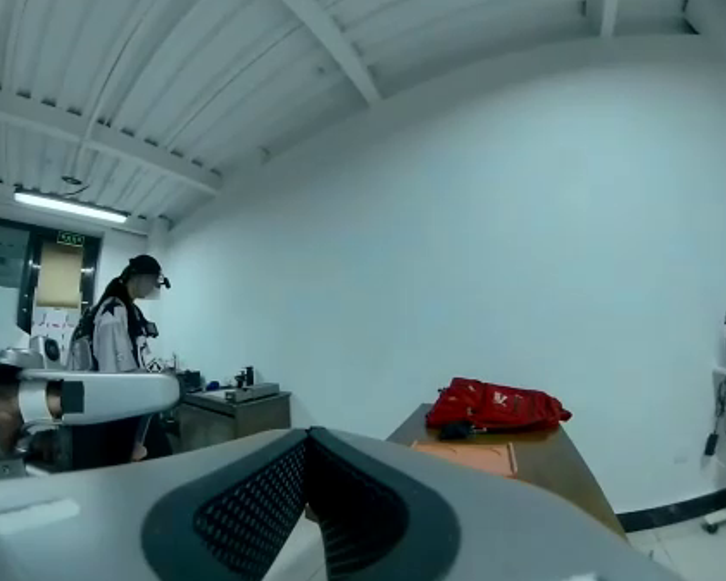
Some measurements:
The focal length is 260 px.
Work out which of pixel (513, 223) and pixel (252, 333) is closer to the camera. Pixel (513, 223).
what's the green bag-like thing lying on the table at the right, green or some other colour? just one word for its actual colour red
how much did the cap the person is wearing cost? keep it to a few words can't tell from the photo
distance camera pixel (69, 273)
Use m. Around 2.04 m.
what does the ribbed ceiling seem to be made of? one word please metal
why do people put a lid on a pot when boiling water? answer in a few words so it heats up faster
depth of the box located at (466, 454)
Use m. Around 0.53 m.
